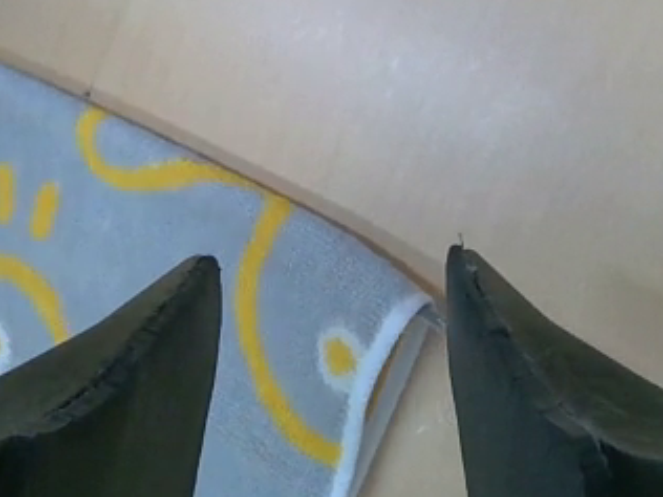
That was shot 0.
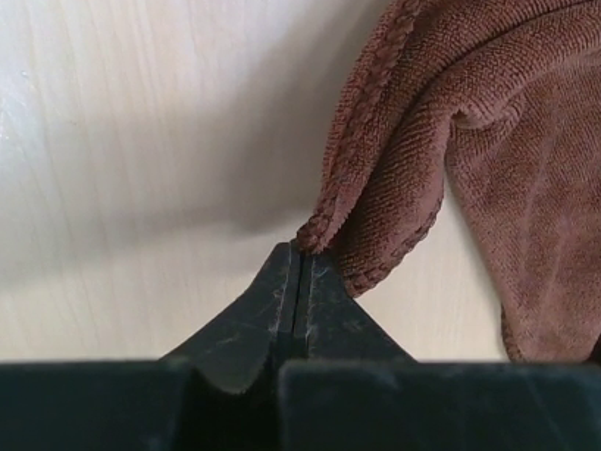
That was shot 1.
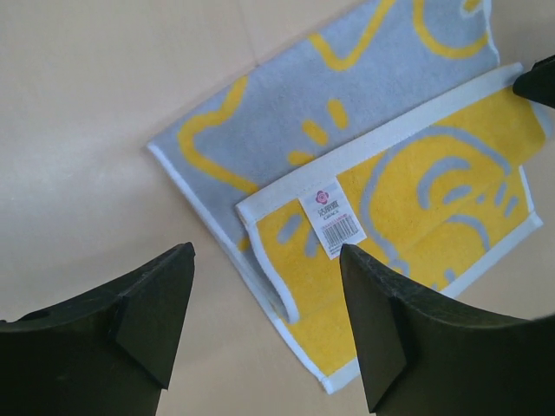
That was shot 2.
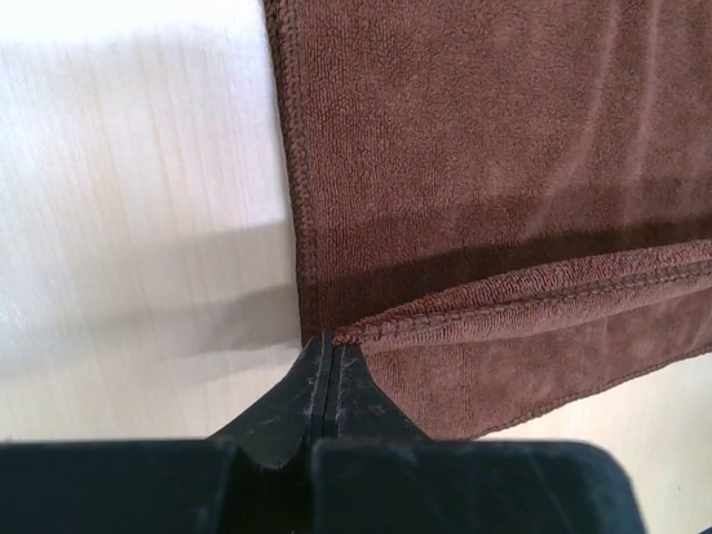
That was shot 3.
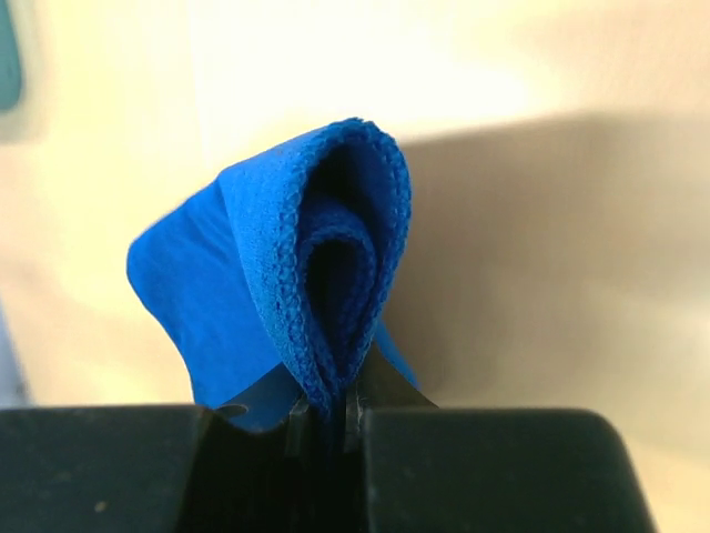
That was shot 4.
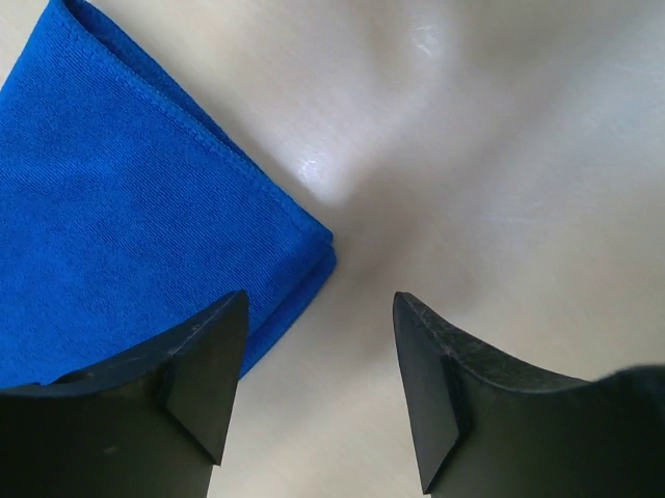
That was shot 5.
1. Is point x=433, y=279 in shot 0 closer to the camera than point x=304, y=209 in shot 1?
No.
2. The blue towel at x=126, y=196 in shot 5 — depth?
178 mm.
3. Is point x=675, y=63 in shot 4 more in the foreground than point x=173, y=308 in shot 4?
Yes.
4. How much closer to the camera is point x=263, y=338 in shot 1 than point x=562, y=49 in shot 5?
59 mm.
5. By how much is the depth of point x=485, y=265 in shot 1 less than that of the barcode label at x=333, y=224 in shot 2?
34 mm.
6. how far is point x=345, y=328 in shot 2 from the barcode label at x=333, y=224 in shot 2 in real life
85 mm.
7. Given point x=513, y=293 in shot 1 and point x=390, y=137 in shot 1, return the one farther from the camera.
Point x=513, y=293 in shot 1.
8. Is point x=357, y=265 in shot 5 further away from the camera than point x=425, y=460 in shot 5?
Yes.
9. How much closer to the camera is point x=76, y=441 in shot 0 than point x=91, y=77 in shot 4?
244 mm.
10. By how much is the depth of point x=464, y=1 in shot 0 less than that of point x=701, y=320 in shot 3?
59 mm.
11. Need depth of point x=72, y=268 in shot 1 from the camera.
164 mm.
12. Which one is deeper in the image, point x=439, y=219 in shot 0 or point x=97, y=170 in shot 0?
Point x=97, y=170 in shot 0.
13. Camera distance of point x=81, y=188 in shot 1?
153 mm.
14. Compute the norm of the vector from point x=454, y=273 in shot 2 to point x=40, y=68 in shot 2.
317 mm.
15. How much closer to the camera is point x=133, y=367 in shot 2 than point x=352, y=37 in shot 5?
67 mm.
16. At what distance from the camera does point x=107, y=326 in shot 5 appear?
198 mm.
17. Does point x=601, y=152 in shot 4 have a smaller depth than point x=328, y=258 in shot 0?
Yes.
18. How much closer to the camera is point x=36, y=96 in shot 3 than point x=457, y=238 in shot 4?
53 mm.
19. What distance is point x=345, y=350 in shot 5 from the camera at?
192 mm.
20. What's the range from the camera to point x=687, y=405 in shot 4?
162 mm.
